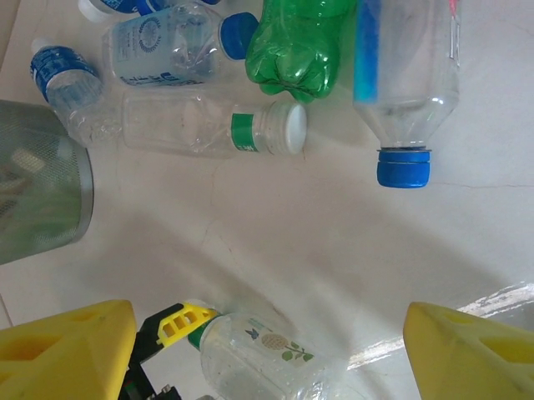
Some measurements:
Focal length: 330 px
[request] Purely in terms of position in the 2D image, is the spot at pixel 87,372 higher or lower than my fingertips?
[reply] lower
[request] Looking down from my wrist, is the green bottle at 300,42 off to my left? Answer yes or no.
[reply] no
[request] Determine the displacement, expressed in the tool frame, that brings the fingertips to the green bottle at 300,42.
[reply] right by 1.8 centimeters, up by 6.9 centimeters and forward by 14.7 centimeters
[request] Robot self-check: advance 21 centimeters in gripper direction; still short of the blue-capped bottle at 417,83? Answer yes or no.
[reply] no
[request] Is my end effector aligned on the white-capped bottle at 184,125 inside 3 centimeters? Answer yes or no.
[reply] no
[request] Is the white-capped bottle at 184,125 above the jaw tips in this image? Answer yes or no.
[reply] yes
